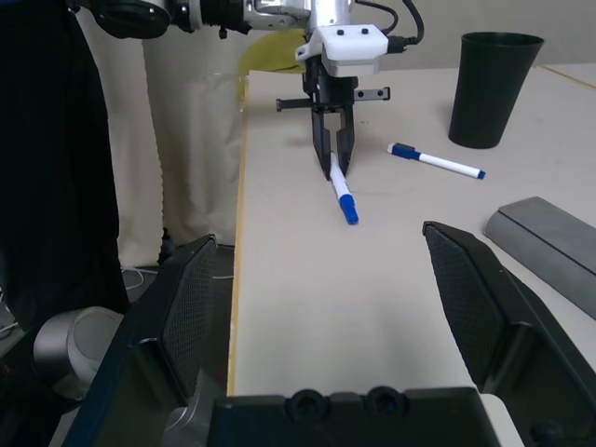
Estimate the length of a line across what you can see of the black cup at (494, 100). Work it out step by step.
True span ≈ 13.1 cm
Endpoints: (488, 147), (503, 32)
Apparent span = √((503 - 488)² + (147 - 32)²) = 116 px
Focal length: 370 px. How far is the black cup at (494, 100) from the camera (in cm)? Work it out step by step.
Depth = focal length · true span / apparent span = 370 · 13.1 / 116 = 41.8 cm
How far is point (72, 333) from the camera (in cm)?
39.6
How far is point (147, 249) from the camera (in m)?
1.349
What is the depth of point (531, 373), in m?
0.078
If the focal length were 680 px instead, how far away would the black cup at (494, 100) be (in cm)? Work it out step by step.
Depth = focal length · true span / apparent span = 680 · 13.1 / 116 = 76.8 cm
